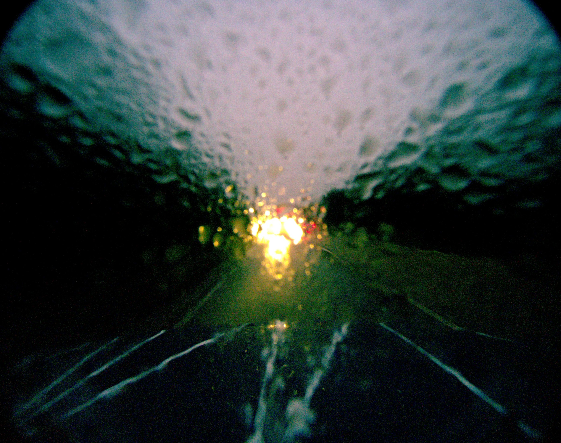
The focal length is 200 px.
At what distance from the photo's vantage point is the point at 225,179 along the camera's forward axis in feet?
179

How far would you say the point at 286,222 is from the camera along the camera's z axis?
2240 inches

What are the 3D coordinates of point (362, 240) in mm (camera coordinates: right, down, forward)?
(5917, 1234, 14347)

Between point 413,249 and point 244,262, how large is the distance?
8.12 m

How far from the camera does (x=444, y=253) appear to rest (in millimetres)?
8401

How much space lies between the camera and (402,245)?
11146 mm

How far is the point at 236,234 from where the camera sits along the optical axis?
1371 inches

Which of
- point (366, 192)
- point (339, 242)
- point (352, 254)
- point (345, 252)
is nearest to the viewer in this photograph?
point (352, 254)

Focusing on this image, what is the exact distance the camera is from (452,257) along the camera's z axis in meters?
7.60

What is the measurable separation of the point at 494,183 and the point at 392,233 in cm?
734

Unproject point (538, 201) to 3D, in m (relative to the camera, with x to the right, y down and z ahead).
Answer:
(12.11, -1.03, 9.30)

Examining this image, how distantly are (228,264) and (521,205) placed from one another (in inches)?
585

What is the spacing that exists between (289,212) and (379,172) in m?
34.4

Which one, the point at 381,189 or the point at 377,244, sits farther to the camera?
the point at 381,189

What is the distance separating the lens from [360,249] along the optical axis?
10.5 metres

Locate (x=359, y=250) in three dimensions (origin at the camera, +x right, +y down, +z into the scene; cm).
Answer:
(406, 138, 1027)

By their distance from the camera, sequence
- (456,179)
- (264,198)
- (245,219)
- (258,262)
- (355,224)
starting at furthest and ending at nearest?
(245,219) → (355,224) → (456,179) → (258,262) → (264,198)

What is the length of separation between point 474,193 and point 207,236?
21.8 metres

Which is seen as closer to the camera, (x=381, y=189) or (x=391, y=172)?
(x=391, y=172)

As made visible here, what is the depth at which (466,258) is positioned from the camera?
7174 mm

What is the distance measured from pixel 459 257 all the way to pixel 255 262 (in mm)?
7839

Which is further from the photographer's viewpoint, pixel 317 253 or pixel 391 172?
pixel 391 172

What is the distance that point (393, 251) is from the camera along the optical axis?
31.4 ft
